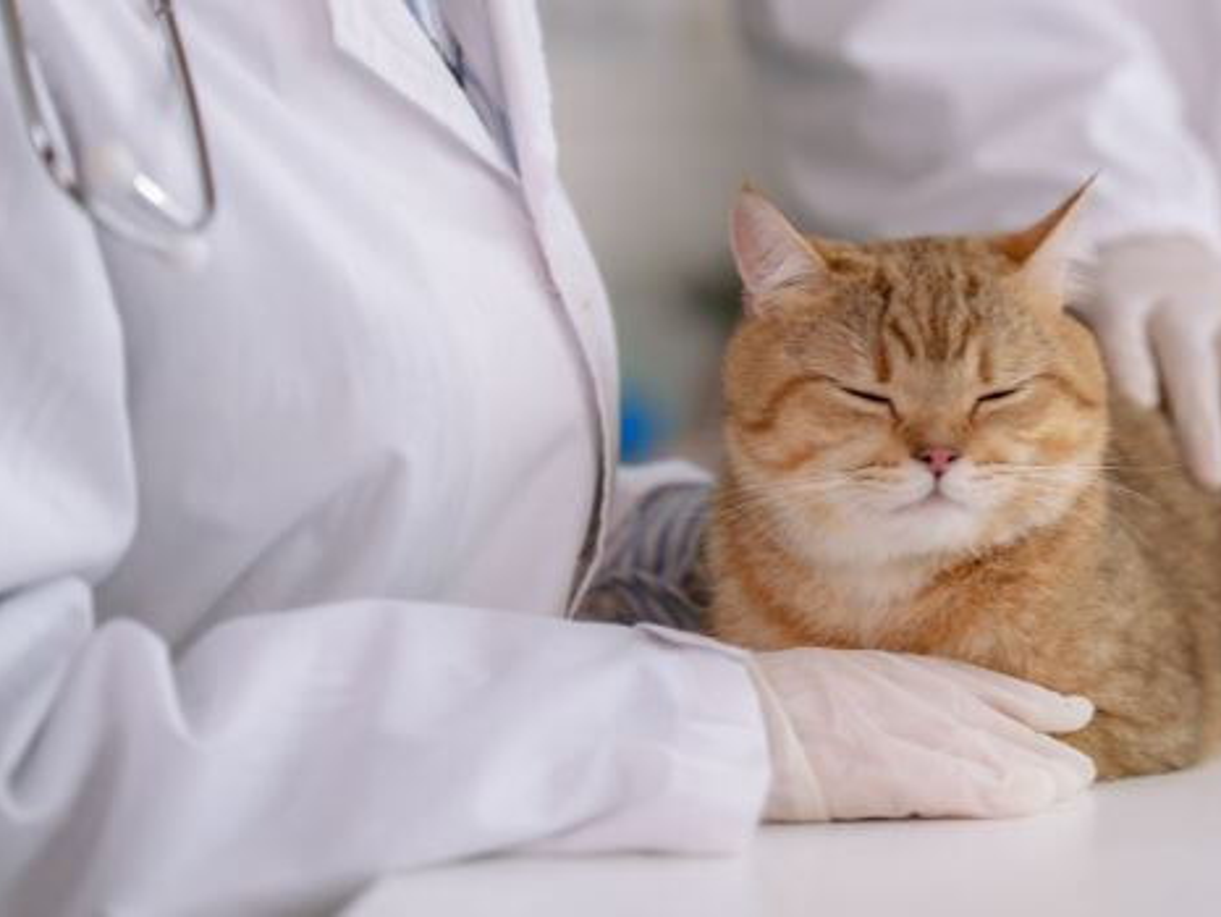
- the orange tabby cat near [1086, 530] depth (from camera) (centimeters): 118.5
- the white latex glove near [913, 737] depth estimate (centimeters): 111.1
